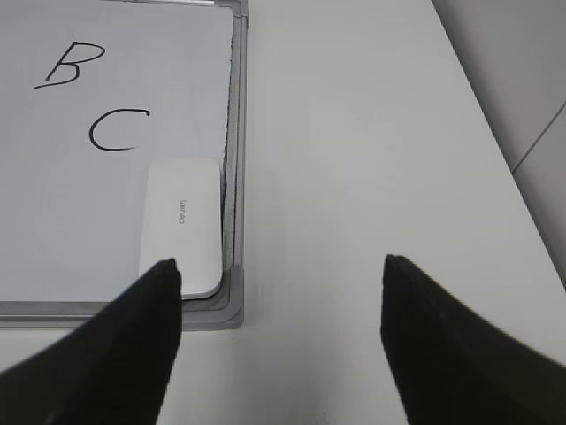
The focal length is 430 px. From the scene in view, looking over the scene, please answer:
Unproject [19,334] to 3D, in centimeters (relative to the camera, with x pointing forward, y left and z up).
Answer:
(30.5, 18.5, -9.6)

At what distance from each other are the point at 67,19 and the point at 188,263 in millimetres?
393

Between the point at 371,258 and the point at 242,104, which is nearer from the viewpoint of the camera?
the point at 371,258

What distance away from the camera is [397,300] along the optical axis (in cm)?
10.6

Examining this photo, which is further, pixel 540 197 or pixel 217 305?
pixel 540 197

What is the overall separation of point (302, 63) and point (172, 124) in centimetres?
18.1

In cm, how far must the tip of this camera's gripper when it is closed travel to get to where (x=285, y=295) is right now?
21.9

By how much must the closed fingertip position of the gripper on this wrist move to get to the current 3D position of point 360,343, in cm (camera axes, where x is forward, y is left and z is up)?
(19.4, -5.6, -8.1)

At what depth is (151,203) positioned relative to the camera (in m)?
0.35

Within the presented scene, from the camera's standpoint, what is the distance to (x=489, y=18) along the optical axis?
0.51m

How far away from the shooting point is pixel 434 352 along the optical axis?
0.09 m

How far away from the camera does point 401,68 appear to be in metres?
0.52

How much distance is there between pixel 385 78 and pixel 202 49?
0.22 metres

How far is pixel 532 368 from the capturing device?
70mm

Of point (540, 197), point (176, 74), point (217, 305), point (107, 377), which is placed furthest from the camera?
point (176, 74)

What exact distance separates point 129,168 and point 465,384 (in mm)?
368

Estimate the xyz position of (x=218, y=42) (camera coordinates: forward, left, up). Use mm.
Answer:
(521, 79, 183)

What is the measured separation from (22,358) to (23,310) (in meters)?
0.03

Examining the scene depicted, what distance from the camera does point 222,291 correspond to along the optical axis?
0.32m

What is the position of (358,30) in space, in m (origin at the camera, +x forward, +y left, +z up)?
(0.567, -0.096, 0.215)

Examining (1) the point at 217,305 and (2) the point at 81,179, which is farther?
(2) the point at 81,179

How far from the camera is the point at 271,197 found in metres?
0.39

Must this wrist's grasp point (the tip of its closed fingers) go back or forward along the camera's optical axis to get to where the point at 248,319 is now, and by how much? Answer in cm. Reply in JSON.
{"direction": "forward", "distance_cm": 20.0}

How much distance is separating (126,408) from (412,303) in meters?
0.06

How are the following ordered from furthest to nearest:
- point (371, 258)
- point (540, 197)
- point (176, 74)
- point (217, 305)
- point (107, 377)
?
point (176, 74)
point (540, 197)
point (371, 258)
point (217, 305)
point (107, 377)

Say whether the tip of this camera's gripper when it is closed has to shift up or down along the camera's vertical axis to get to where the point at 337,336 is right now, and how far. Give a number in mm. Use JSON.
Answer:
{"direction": "down", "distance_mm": 77}

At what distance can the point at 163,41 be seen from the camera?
0.52 m
